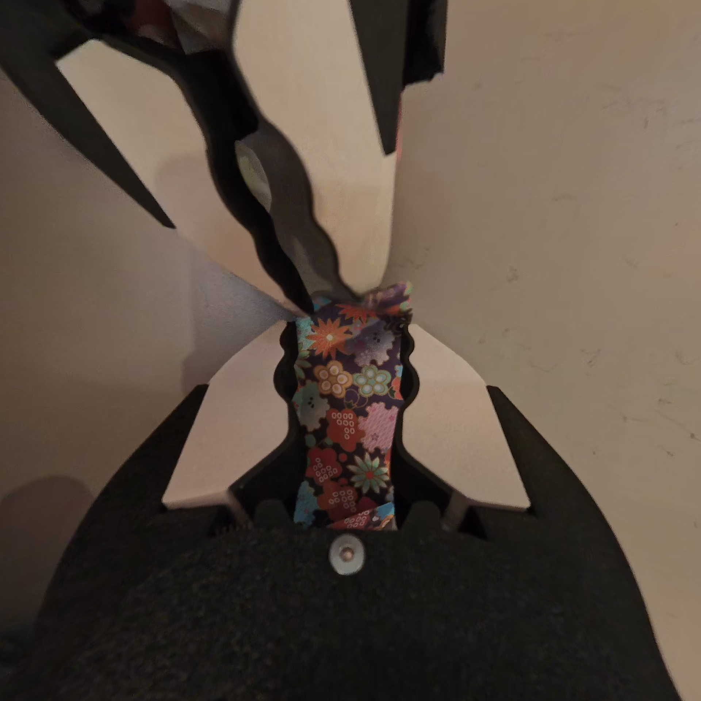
From the camera's point of view, is the surface at 424,54 or the surface at 336,409 farther away?
[A] the surface at 424,54
[B] the surface at 336,409
[B] the surface at 336,409

From the camera's point of view, is the surface at 525,199 or the surface at 576,572 farther away?
[A] the surface at 525,199
[B] the surface at 576,572
[A] the surface at 525,199

For this image, determine the depth of the floral paper at pixel 351,402.
[A] 14.5 cm
[B] 6.6 cm
[A] 14.5 cm

Calculate the distance from the floral paper at pixel 351,402 to the worktop at pixel 550,265.
[A] 6.0 cm
[B] 12.0 cm
[C] 4.3 cm
[D] 8.5 cm
[B] 12.0 cm

